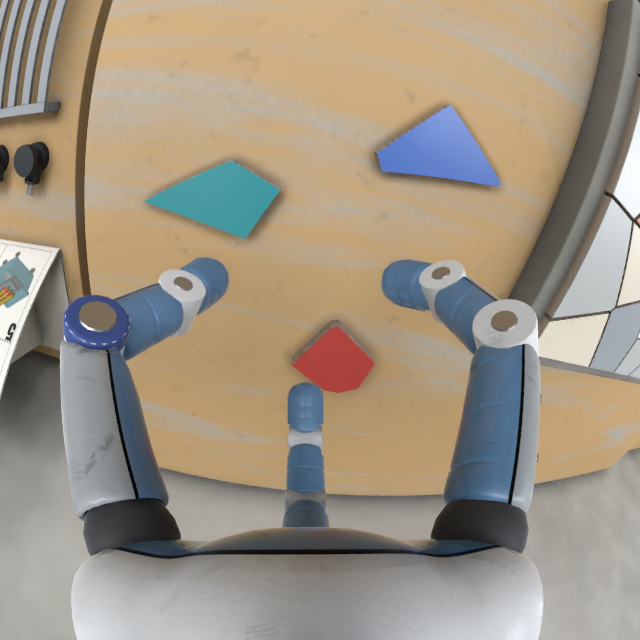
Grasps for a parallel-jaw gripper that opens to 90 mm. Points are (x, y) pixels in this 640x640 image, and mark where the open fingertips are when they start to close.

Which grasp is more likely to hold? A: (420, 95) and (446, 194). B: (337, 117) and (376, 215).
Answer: A

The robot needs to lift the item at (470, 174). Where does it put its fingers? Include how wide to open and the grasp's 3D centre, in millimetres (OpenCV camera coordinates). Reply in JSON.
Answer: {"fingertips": [[435, 192], [444, 86]], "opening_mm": 67, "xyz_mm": [72, -107, 160]}

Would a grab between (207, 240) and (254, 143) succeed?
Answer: Yes

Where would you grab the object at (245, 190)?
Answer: [[187, 237], [268, 148]]

